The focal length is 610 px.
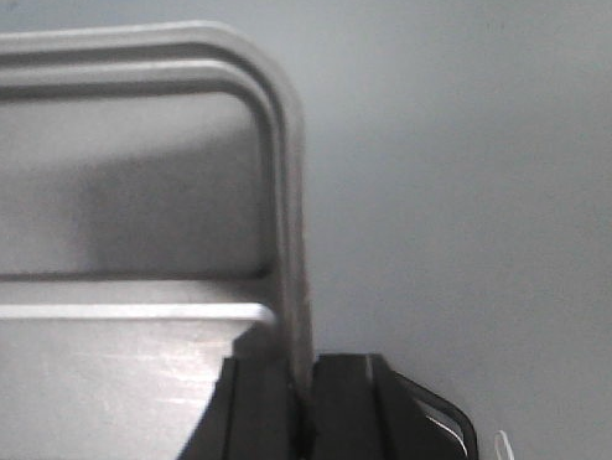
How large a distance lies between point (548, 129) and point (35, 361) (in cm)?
97.2

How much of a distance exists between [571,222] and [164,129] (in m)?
0.979

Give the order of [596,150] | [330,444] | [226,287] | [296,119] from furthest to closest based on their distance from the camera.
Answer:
1. [596,150]
2. [226,287]
3. [296,119]
4. [330,444]

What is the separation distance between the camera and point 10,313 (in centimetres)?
15.6

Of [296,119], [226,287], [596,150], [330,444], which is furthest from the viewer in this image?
[596,150]

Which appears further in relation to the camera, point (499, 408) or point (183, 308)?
point (499, 408)

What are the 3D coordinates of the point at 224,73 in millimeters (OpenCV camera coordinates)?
(-16, -31, 121)

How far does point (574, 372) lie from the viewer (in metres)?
1.003

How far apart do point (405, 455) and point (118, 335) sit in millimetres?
97

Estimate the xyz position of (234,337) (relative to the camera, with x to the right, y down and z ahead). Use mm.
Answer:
(-17, 26, 149)

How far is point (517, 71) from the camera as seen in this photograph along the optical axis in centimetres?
95.5

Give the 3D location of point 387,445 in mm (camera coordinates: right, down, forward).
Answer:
(12, 31, 89)

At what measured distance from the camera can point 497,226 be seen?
0.943 metres

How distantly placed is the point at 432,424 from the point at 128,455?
105mm

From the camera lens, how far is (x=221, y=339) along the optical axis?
0.150 m

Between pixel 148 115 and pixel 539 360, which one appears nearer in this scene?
pixel 148 115

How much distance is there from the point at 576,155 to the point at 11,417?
99.2cm

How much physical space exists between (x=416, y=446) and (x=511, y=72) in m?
0.948

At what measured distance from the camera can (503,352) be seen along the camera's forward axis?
99.7cm

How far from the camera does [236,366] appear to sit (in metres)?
0.110

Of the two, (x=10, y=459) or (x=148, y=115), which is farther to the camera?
(x=10, y=459)

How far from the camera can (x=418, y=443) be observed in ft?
0.283

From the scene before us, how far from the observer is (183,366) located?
154mm
